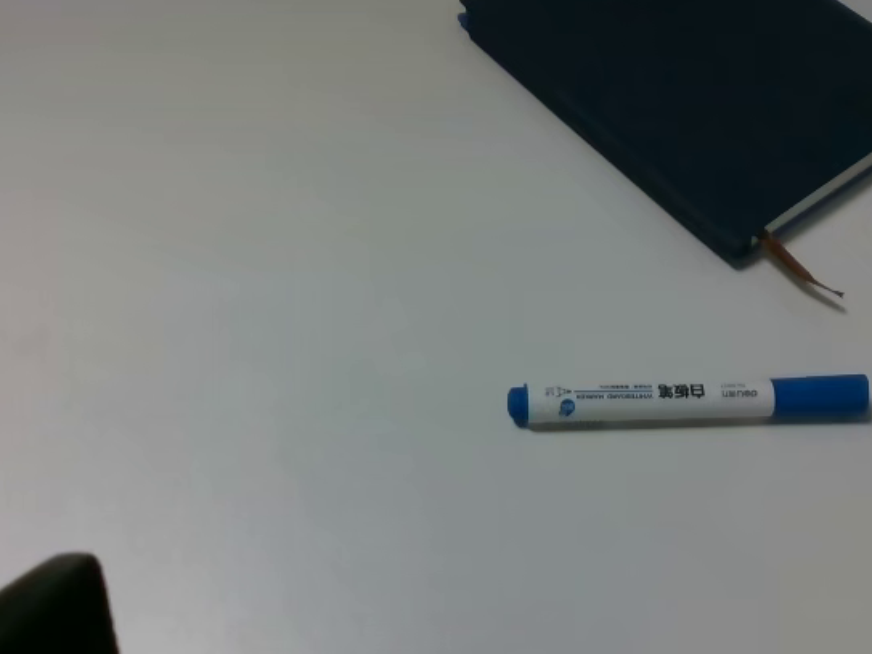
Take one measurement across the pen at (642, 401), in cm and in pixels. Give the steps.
True size ≈ 14.2 cm
Edges: (508, 405), (869, 396)
Apparent size = √((869 − 508)² + (405 − 396)²) = 361 px
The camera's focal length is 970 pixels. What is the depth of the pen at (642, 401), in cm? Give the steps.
Distance = focal length × true size ÷ apparent size = 970 × 14.2 ÷ 361 = 38.2 cm
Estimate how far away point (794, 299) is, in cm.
42.7
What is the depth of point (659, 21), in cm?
50.4
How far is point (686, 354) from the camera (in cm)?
41.0
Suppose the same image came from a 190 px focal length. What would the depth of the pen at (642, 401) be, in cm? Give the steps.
Distance = focal length × true size ÷ apparent size = 190 × 14.2 ÷ 361 = 7.5 cm
